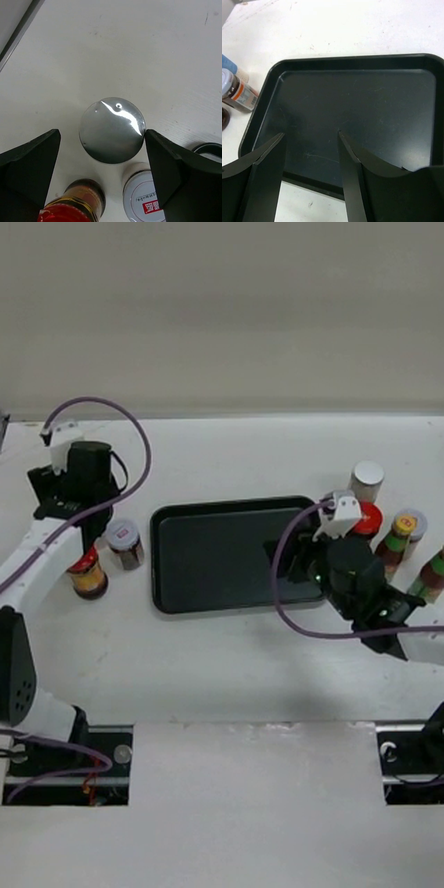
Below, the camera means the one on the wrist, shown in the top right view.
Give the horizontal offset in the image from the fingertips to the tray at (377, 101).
0.107 meters to the right
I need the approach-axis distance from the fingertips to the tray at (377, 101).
0.130 meters
